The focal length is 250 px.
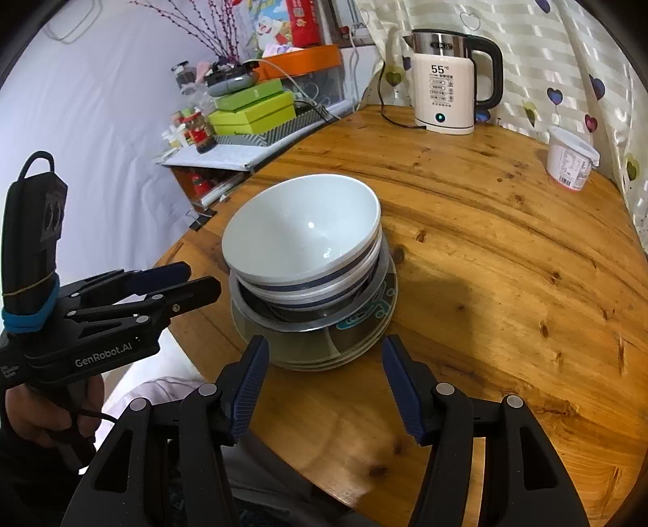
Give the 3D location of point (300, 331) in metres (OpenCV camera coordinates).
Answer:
(-0.015, 0.035, 0.155)

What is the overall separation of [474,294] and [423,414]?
17.9 cm

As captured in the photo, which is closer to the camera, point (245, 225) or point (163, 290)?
point (163, 290)

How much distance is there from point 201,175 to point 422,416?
3.778 feet

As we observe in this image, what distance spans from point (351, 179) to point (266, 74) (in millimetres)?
712

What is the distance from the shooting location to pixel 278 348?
0.598 feet

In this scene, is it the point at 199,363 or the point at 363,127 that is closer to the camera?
the point at 199,363

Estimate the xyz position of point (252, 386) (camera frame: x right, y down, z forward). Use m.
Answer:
(-0.028, 0.044, 0.089)

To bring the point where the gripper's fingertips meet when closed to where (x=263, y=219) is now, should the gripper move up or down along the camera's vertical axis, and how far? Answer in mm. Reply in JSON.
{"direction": "up", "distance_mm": 82}

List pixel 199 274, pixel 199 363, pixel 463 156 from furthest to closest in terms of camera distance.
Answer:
pixel 463 156
pixel 199 274
pixel 199 363

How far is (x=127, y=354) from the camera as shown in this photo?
0.088 metres

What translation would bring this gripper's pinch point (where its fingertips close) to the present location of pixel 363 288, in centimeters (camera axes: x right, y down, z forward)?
(2.4, -2.8, 3.0)

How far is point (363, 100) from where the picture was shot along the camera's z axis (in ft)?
1.877

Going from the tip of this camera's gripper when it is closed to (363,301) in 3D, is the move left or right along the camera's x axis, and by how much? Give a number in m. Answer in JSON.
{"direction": "right", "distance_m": 0.024}

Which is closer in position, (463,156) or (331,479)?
(331,479)

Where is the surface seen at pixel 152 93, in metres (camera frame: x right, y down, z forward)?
(-0.739, -0.783, 0.659)

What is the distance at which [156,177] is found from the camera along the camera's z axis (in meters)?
0.882

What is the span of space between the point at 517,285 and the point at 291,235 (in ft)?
0.749

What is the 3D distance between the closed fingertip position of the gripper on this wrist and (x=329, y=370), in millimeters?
80

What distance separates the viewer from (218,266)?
30.5cm

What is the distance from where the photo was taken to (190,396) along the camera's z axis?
7.0 centimetres

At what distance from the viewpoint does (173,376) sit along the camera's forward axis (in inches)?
19.32

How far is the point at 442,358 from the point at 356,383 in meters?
0.074

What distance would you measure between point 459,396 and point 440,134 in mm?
526

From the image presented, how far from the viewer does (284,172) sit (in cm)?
41.8

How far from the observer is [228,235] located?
0.556 feet

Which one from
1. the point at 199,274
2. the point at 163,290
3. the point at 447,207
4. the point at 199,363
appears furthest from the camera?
the point at 199,274
